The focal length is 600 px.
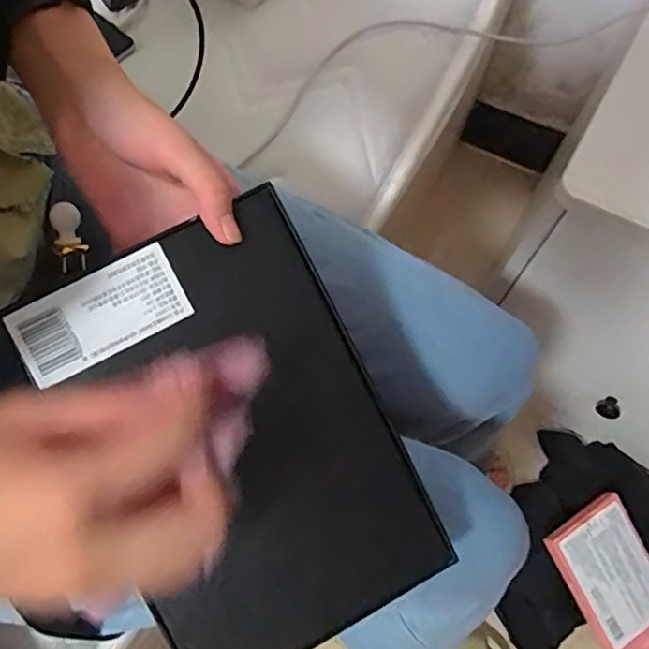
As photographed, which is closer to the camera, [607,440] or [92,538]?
[92,538]

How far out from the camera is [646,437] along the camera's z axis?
0.841m

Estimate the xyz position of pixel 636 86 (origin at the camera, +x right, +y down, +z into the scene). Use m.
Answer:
(0.345, -0.267, 0.698)

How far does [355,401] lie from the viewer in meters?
0.330

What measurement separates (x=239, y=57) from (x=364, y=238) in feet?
0.903

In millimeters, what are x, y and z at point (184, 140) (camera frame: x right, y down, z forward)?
(-72, -94, 297)

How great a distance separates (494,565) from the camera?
1.281 feet

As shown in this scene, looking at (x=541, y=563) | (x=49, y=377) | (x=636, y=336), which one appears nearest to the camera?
(x=49, y=377)

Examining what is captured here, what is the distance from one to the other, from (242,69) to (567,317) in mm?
449

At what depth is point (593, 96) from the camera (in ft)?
3.122

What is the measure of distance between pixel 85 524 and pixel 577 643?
2.686 ft

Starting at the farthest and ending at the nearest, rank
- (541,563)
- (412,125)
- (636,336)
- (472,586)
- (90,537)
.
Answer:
1. (541,563)
2. (636,336)
3. (412,125)
4. (472,586)
5. (90,537)

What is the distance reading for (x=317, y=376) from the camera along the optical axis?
1.085 ft

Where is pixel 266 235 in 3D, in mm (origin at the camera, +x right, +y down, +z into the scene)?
(-32, -48, 317)

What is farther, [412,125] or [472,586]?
[412,125]

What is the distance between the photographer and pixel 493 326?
17.48 inches

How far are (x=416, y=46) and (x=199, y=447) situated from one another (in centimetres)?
52.2

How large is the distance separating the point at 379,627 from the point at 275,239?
0.316 metres

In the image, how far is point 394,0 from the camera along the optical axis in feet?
2.137

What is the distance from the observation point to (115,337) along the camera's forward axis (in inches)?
11.68

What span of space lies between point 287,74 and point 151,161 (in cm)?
34.1

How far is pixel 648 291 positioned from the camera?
1.948ft

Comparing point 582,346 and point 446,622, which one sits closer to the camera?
point 446,622
